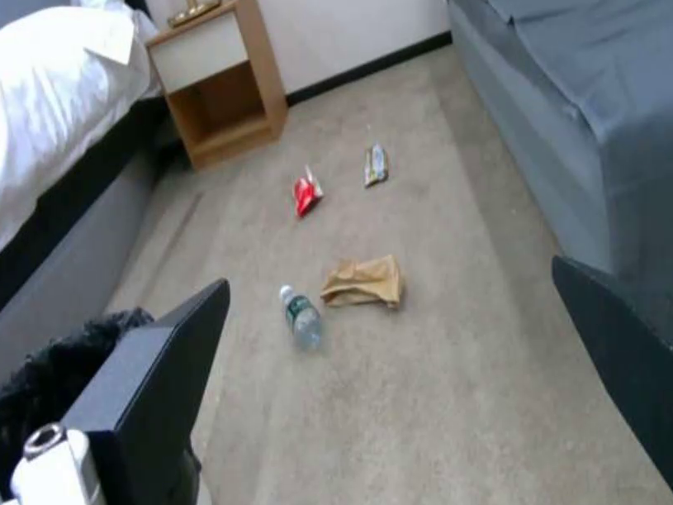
the spot at pixel (1, 268) depth - 1.008 meters
the bottle z distance from camera - 0.813 meters
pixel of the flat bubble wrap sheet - Not in this picture
